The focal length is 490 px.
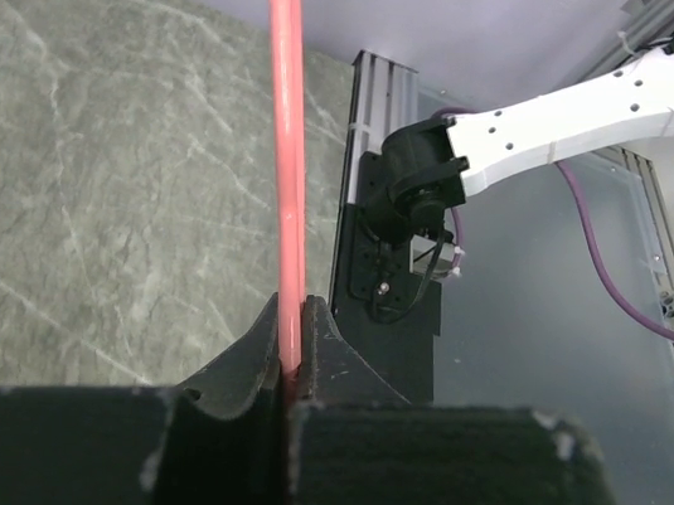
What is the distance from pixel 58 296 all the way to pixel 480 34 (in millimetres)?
612

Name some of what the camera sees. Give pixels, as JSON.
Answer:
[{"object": "thin pink hanger", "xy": [289, 130]}]

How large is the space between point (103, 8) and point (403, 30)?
15.16 inches

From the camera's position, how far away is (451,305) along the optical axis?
568mm

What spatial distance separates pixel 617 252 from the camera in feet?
2.448

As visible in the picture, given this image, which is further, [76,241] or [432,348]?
[432,348]

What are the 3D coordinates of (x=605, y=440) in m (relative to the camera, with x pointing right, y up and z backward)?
(0.309, -0.216, -0.574)

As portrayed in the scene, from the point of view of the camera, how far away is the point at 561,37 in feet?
2.210

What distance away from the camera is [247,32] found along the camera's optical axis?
25.09 inches

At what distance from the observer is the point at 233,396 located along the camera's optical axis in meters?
0.075

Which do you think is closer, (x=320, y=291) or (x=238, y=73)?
(x=320, y=291)

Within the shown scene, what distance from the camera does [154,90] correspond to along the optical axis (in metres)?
0.536

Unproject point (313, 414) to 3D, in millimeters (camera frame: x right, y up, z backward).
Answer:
(-2, -11, -33)

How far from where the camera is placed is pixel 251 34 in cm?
63.8

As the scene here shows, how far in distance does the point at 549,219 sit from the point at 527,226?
0.053m

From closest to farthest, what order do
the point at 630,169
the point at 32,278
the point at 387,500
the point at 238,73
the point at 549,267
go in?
the point at 387,500
the point at 32,278
the point at 238,73
the point at 549,267
the point at 630,169

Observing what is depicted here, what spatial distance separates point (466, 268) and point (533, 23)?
349 mm

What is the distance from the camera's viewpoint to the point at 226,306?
0.460 m
